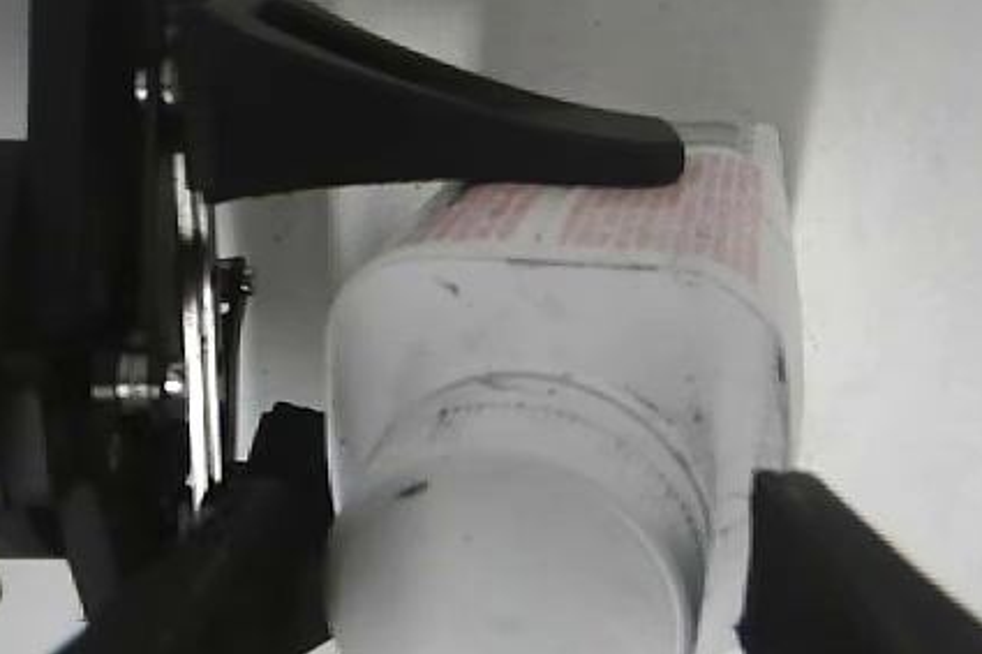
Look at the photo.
> Tell me whether the jaws would still fall short of the bottle once pushed 0.92 inches along their axis. Return a boolean.
False
> Work out how far left or right the bottle is from the claw. Reply in plain English.
Lining my fingers up with the bottle takes a sideways move of 0.2 inches right.
> Distance from the end of the fingers to the cap, please. Reply in plain English.
Measured from the fingertips, the cap is 0.4 inches away.
